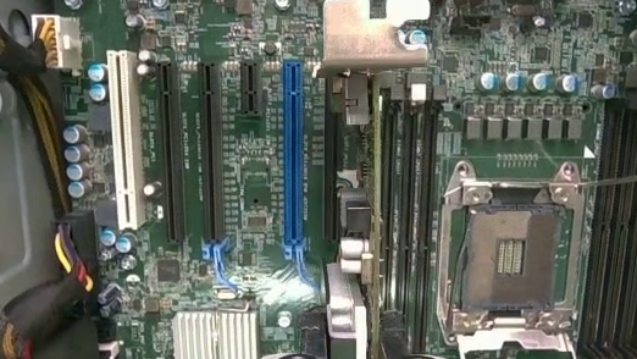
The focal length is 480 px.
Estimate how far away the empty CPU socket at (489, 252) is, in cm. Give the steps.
Physical size ≈ 7.8 cm
Endpoints: (438, 251), (580, 254)
Size in pixels = sqrt((580 - 438)^2 + (254 - 251)^2) = 142 px
Distance = focal length * physical size / size in pixels = 480 * 7.8 / 142 = 26.4 cm
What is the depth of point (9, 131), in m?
0.21
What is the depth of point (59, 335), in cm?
21.0
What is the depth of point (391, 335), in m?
0.13
